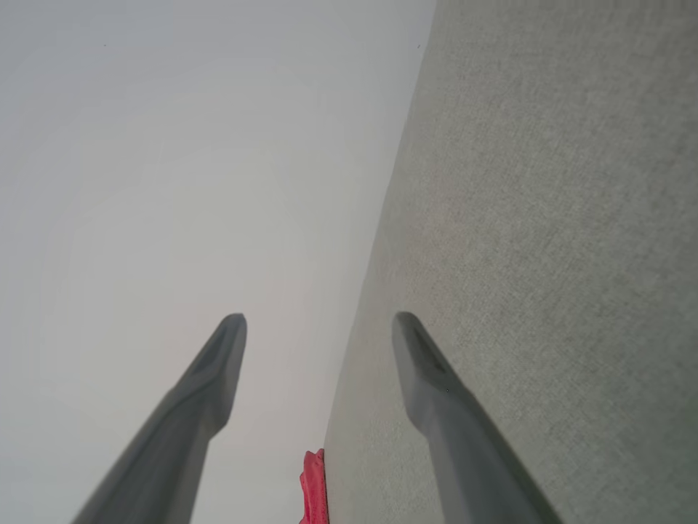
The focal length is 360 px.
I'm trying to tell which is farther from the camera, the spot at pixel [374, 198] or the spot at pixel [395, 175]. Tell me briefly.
The spot at pixel [374, 198] is the more distant one.

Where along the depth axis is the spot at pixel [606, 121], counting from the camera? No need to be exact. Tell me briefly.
14 centimetres from the camera.

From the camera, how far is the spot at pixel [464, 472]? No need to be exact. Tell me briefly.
Its depth is about 7 centimetres.

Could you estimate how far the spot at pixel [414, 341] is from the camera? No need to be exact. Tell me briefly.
Close to 10 centimetres.

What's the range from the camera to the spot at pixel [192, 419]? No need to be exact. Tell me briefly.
I'd estimate 7 centimetres.

